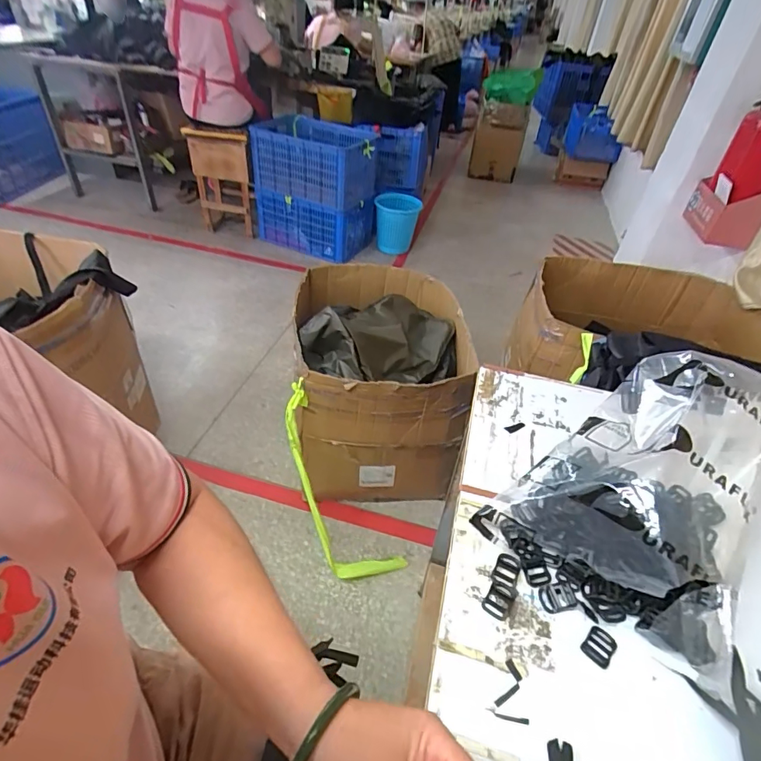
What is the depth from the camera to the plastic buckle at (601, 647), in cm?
44.8
